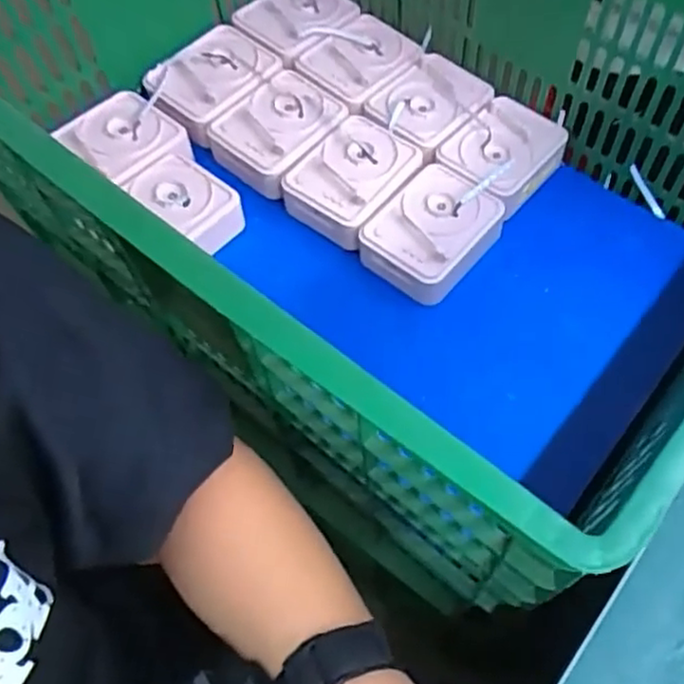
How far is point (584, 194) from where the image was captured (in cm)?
72.3

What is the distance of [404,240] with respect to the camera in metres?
0.650

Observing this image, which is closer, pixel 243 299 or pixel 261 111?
pixel 243 299

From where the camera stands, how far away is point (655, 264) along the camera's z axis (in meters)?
0.653

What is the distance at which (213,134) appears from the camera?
729 mm

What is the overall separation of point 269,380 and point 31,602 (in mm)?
274

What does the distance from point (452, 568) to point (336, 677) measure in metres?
0.281

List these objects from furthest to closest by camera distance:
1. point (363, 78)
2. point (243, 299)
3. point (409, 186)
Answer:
point (363, 78)
point (409, 186)
point (243, 299)

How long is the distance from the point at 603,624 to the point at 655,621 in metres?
0.029

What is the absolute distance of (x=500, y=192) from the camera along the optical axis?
666mm

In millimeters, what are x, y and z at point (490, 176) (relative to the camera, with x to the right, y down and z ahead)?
(152, -165, 673)

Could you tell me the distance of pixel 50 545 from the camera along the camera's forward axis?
298 millimetres

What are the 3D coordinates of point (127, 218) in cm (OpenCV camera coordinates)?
(-12.2, -7.2, 42.2)

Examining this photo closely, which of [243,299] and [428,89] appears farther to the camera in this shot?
[428,89]

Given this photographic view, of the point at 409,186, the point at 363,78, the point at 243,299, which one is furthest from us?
the point at 363,78

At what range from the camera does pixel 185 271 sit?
40.1cm

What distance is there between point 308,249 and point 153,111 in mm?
220

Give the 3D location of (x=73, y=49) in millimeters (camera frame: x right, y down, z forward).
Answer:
(-250, -278, 698)

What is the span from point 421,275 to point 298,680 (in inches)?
15.56

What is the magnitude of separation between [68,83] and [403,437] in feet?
1.829

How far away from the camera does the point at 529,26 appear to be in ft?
2.506

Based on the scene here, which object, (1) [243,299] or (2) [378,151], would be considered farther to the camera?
(2) [378,151]

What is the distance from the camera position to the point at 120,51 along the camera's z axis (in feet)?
2.945
